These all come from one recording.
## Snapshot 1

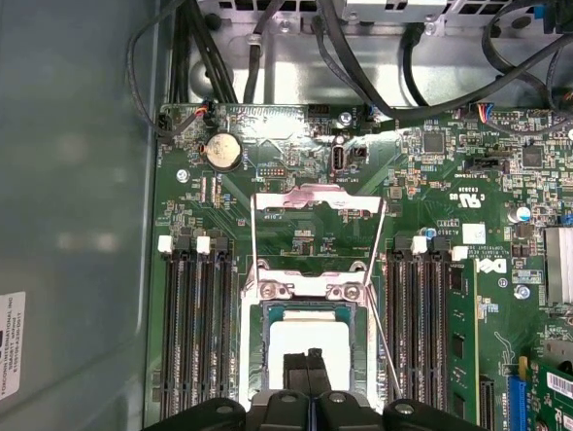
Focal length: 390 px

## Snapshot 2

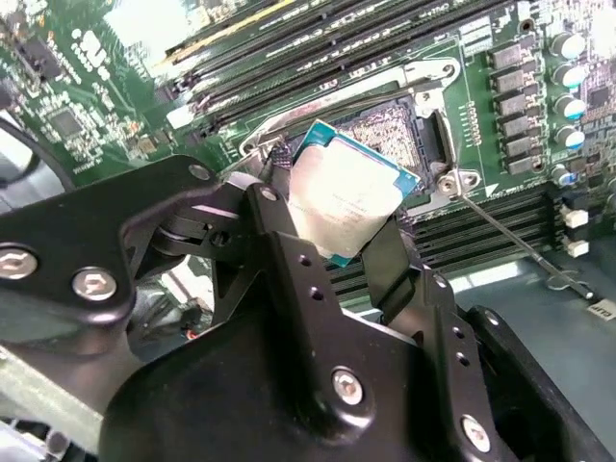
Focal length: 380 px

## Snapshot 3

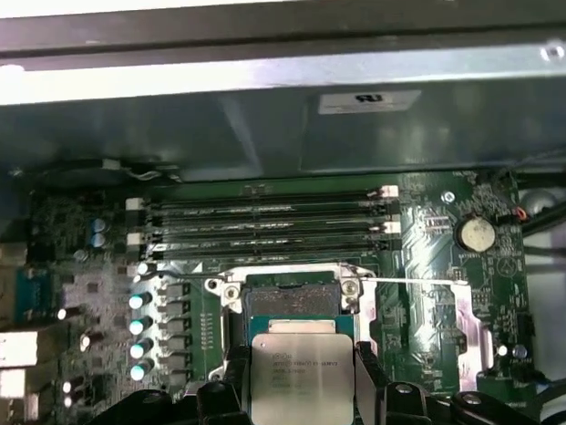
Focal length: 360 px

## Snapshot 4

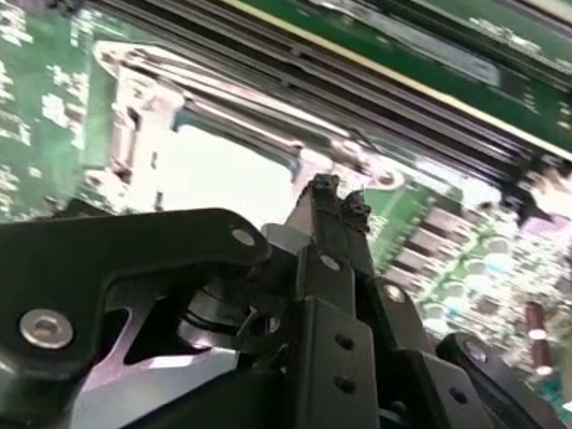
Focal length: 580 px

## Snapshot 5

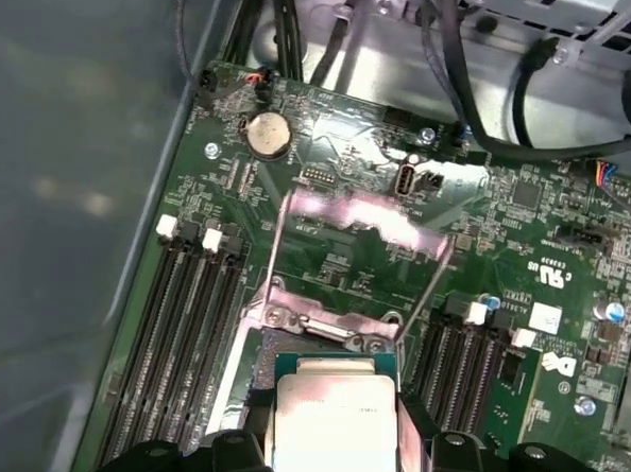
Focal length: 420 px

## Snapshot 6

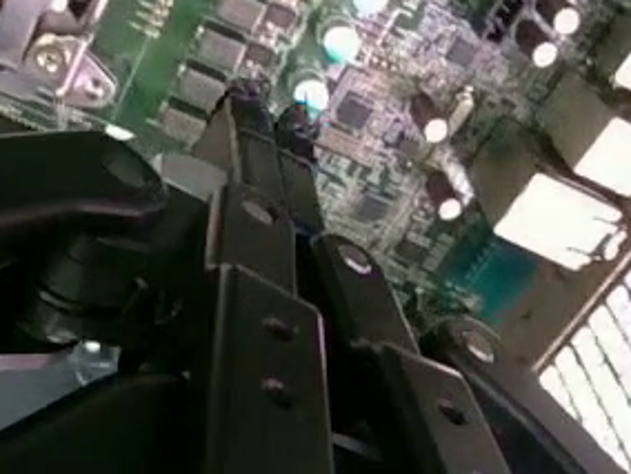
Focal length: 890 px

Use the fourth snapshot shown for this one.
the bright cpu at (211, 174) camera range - 19.6 cm
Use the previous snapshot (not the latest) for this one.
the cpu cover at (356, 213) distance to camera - 19.5 cm
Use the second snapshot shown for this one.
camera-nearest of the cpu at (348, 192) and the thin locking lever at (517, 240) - the cpu
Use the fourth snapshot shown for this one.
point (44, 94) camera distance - 20.1 cm
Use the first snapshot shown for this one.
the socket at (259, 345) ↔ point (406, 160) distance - 13.6 cm
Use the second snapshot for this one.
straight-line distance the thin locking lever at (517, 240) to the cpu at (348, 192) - 11.2 cm
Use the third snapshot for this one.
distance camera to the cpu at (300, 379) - 14.8 cm
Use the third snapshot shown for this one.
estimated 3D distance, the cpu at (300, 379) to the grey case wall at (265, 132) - 10.1 cm
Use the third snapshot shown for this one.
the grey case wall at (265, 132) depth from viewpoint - 14.0 cm
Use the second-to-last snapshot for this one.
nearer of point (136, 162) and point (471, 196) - point (136, 162)
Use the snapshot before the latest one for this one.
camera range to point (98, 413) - 18.7 cm
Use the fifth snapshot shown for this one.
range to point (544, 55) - 20.9 cm
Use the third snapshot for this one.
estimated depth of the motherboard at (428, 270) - 21.9 cm
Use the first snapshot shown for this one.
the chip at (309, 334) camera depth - 20.9 cm
